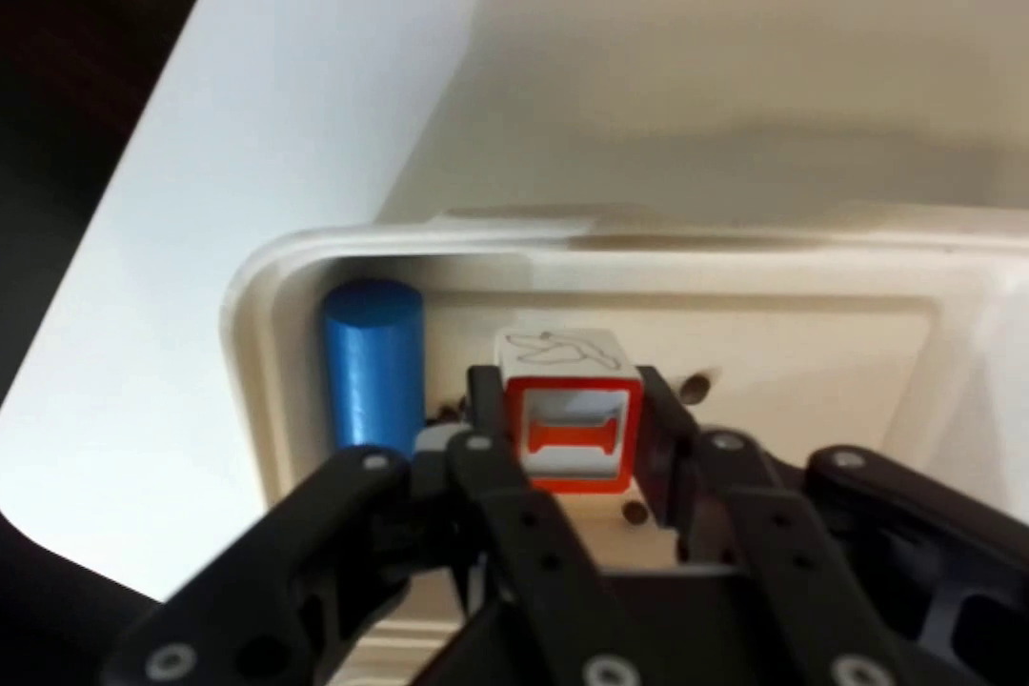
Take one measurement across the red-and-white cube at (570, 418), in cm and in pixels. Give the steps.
Physical size ≈ 4.0 cm
Endpoints: (570, 330), (570, 493)
Size in pixels = 493 − 330 = 163 px
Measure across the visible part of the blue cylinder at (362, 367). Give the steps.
Physical size ≈ 2.9 cm
Endpoints: (324, 368), (423, 366)
Size in pixels = √((423 − 324)² + (368 − 366)²) = 99 px
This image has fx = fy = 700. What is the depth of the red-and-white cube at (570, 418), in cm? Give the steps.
Distance = focal length × physical size ÷ size in pixels = 700 × 4.0 ÷ 163 = 17.2 cm
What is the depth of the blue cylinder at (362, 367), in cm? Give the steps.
Distance = focal length × physical size ÷ size in pixels = 700 × 2.9 ÷ 99 = 20.5 cm
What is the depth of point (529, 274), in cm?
20.8
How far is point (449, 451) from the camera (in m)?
0.125
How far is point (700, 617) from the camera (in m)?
0.088
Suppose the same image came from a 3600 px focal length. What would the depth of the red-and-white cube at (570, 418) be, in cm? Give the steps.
Distance = focal length × physical size ÷ size in pixels = 3600 × 4.0 ÷ 163 = 88.3 cm
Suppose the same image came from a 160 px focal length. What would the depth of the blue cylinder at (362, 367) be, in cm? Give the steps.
Distance = focal length × physical size ÷ size in pixels = 160 × 2.9 ÷ 99 = 4.7 cm
